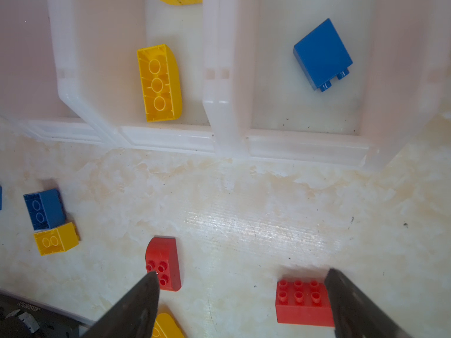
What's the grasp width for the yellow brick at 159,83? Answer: about 3.7 centimeters
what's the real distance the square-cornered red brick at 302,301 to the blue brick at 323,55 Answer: about 21.2 centimeters
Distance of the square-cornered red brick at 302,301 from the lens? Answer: about 19.5 centimeters
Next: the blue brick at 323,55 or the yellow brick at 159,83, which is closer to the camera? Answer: the blue brick
